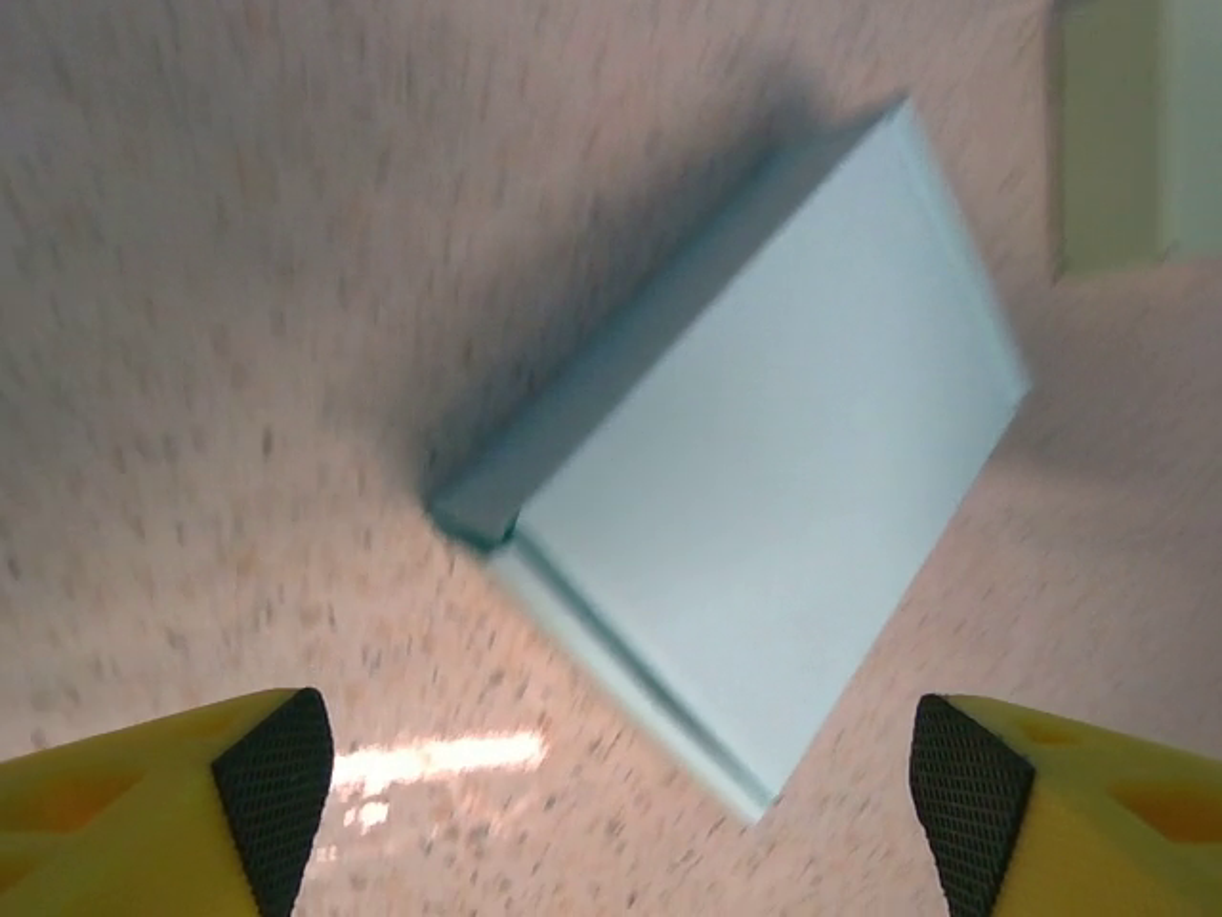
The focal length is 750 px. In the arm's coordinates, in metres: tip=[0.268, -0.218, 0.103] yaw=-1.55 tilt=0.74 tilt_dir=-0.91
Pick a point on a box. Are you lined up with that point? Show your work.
Box: at (722, 497)
Going straight down, the gripper lands at: (388, 594)
Gap right in the image ~ 0.059 m
Gap up in the image ~ 0.022 m
Image right, in the arm's axes = (cos(yaw), sin(yaw)) = (cos(-1.55), sin(-1.55)) = (0.021, -1.000)
Image up, in the arm's axes = (-sin(yaw), cos(yaw)) = (1.000, 0.021)
Move = gap right * image right + gap up * image up = 0.059 * (0.021, -1.000) + 0.022 * (1.000, 0.021) = (0.023, -0.059) m
Target = tip + move = (0.268, -0.218) + (0.023, -0.059) = (0.291, -0.277) m
Distance to move = sqrt(0.023**2 + (-0.059)**2) = 0.063 m
Lined up (within 0.02 m)? 0.063 >= 0.02, so no
